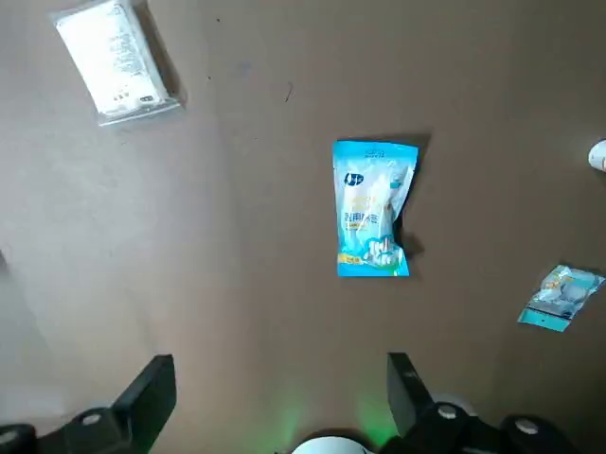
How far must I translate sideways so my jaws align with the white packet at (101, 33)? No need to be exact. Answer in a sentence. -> The left/right displacement of the white packet at (101, 33) relative to the tool tip is 7 inches left.
